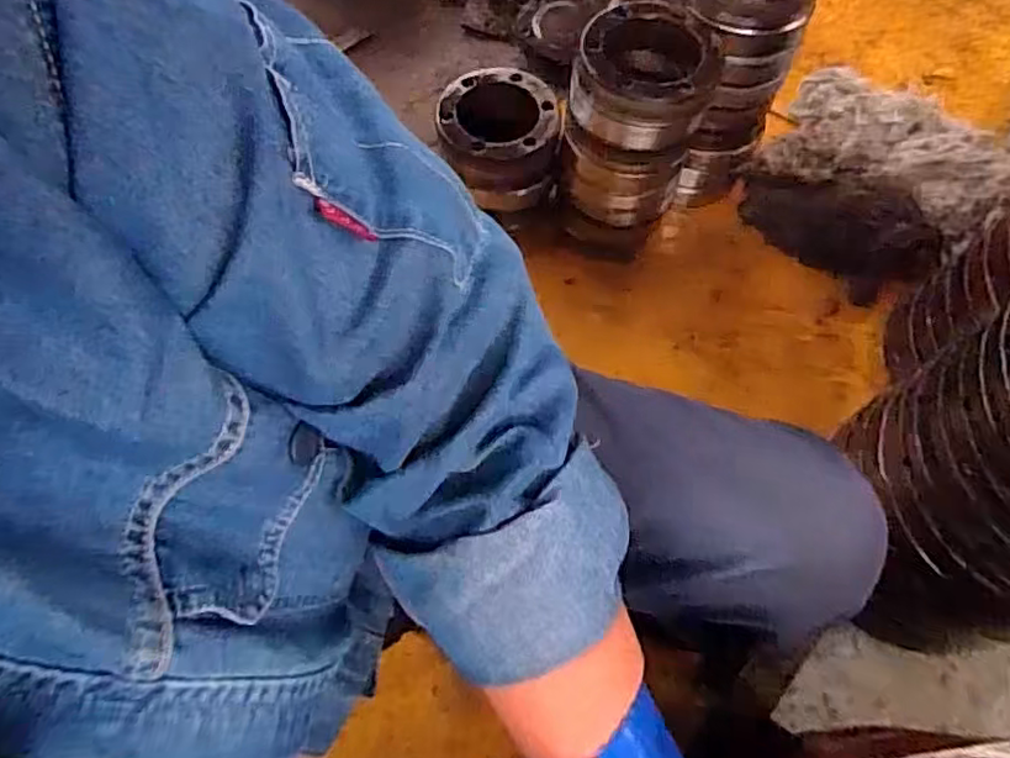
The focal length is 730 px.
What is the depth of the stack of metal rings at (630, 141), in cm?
92.6
